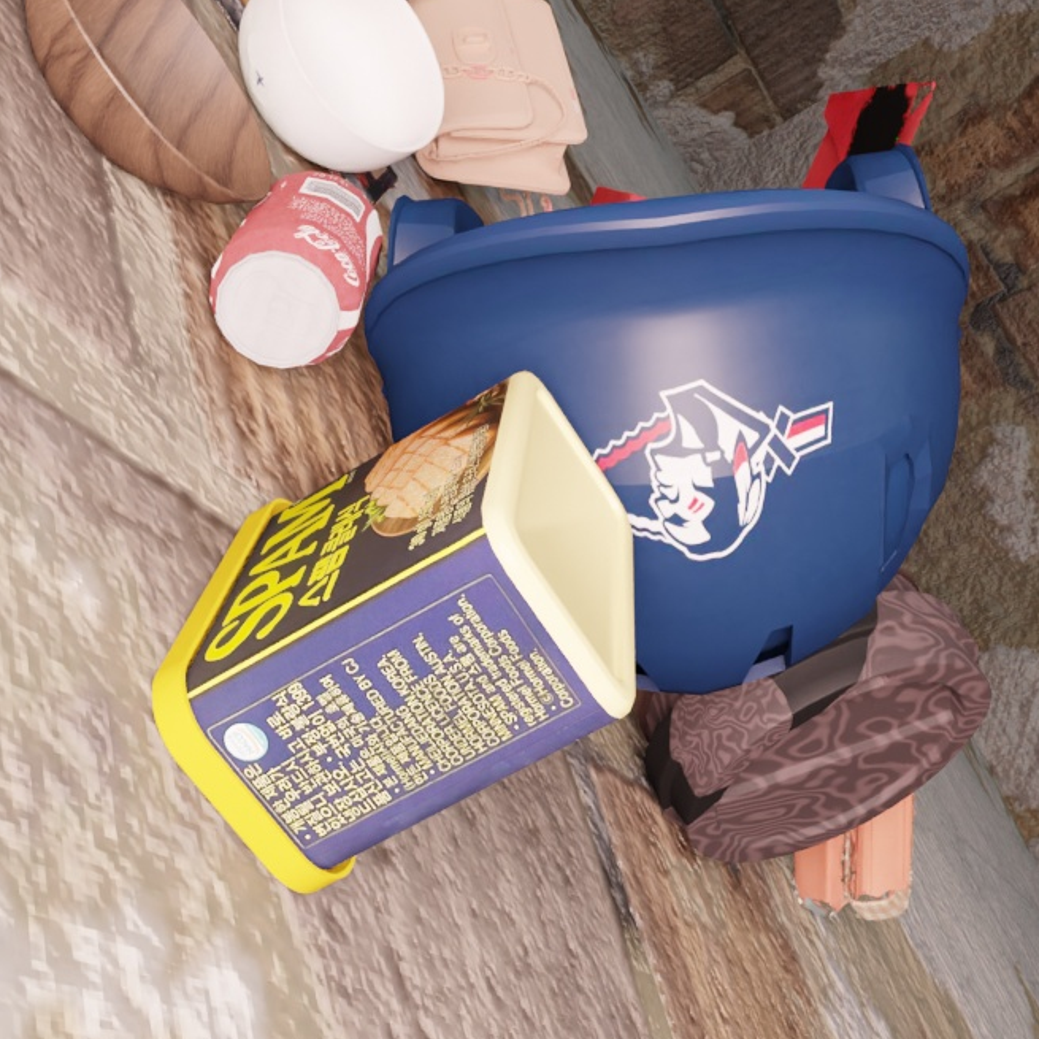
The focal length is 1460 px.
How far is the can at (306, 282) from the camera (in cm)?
55.1
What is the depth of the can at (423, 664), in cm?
42.1
